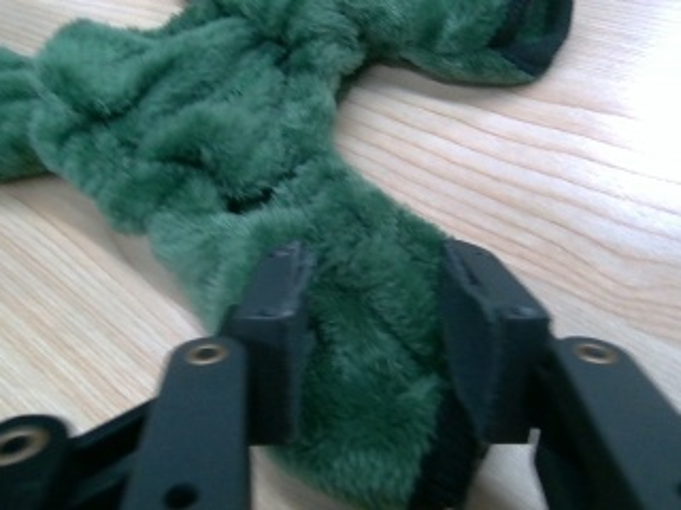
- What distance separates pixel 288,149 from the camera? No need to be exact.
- Depth: 5 inches.
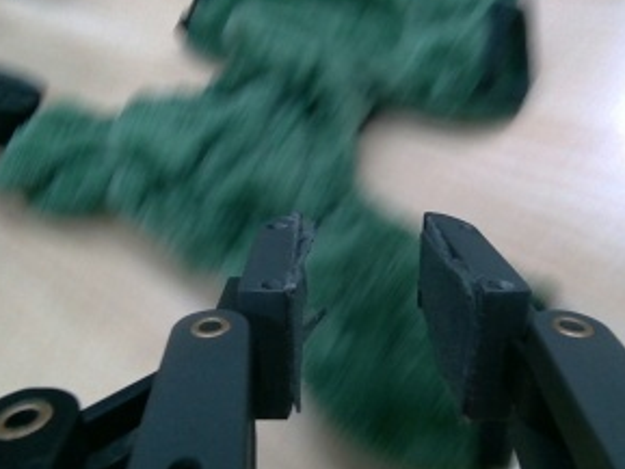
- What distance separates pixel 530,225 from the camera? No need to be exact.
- Depth: 6 inches.
